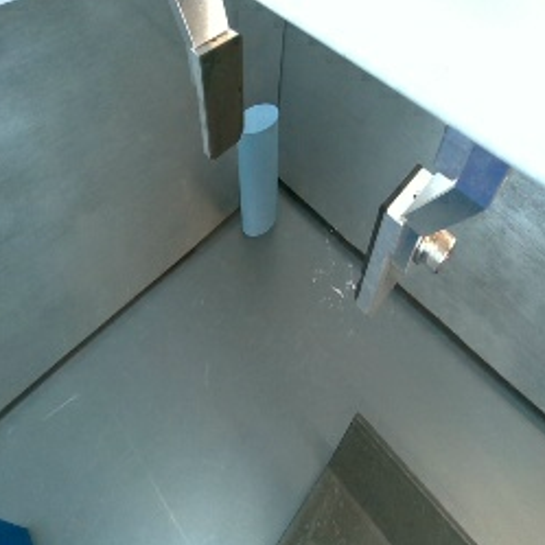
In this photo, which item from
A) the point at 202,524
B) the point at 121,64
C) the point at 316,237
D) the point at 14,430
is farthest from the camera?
the point at 316,237

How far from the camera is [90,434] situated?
10.89 inches

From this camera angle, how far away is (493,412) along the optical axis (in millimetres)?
291

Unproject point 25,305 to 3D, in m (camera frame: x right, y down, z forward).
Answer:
(-0.209, 0.021, 0.283)

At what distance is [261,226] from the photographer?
0.373 m

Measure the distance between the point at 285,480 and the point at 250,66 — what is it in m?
0.325

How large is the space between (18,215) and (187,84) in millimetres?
180

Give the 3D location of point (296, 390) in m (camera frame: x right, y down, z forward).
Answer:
(0.021, 0.077, 0.298)

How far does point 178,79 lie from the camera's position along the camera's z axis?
13.63 inches

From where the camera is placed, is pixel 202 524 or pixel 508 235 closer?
pixel 202 524

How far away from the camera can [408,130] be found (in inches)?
13.32

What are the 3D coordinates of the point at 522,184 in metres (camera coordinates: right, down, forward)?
(0.212, -0.056, 0.293)

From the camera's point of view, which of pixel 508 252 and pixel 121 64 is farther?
pixel 121 64

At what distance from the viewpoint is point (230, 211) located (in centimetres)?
38.2

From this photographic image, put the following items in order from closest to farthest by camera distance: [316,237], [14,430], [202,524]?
[202,524] → [14,430] → [316,237]

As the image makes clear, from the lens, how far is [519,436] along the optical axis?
11.11 inches

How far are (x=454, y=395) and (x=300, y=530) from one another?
16.0 cm

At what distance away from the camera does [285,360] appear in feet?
1.019

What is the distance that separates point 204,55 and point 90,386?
0.262 meters

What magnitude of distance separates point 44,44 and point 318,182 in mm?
272

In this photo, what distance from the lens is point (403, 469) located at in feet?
0.768

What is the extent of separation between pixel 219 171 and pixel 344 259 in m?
0.152

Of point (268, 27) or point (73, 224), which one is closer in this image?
point (73, 224)
